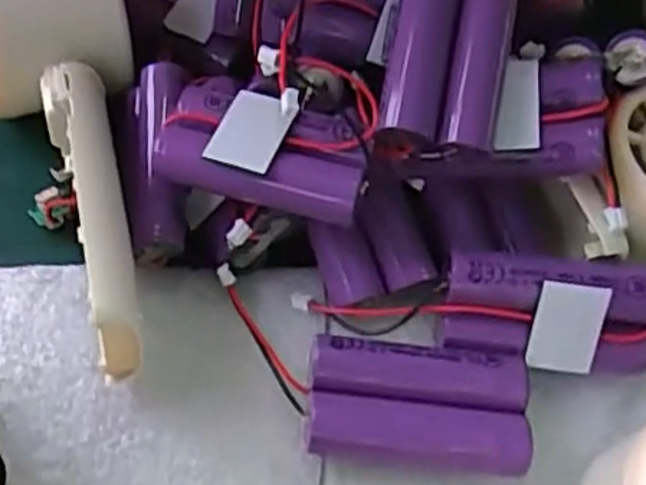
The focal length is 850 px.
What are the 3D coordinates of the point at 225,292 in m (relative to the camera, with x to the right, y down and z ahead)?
(-0.034, 0.017, 0.290)

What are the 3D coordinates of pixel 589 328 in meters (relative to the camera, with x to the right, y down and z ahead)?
(0.081, 0.026, 0.271)

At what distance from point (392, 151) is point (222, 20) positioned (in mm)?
116

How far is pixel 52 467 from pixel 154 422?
0.03 metres

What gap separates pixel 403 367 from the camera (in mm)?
265

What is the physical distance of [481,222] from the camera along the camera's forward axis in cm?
30.8

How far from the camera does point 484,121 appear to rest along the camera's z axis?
0.26 m

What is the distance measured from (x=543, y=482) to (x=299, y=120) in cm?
13.5

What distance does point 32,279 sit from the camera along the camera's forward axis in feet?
0.95

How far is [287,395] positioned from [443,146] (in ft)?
0.30

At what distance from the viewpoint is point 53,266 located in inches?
11.45

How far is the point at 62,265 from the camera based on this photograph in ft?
0.96

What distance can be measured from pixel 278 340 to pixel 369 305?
32 millimetres

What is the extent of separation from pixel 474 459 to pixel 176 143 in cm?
13.1

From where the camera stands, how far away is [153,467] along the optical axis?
25.9cm

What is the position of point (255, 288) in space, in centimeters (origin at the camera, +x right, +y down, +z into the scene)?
(-2.4, 1.6, 29.5)

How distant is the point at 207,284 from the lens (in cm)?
29.2

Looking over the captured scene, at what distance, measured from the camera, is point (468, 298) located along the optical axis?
273 mm
